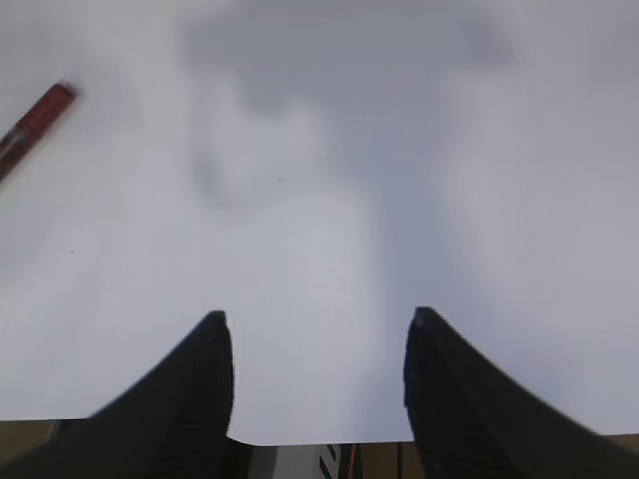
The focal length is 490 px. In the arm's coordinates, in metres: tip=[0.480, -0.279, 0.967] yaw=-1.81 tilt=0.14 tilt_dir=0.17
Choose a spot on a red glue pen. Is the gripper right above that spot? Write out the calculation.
Red glue pen: pixel (31, 125)
Going straight down, the gripper lands at: (327, 177)
Offset right in the picture ~ -0.163 m
Offset up in the picture ~ 0.029 m
Picture right, in the arm's axes = (cos(yaw), sin(yaw)) = (cos(-1.81), sin(-1.81)) = (-0.237, -0.972)
Picture up, in the arm's axes = (-sin(yaw), cos(yaw)) = (0.972, -0.237)
Move = offset right * picture right + offset up * picture up = -0.163 * (-0.237, -0.972) + 0.029 * (0.972, -0.237) = (0.067, 0.152) m
Goal = tip + move = (0.480, -0.279) + (0.067, 0.152) = (0.547, -0.127) m
Length of the move = sqrt(0.067**2 + 0.152**2) = 0.166 m
Lined up (within 0.02 m)? 0.166 >= 0.02, so no
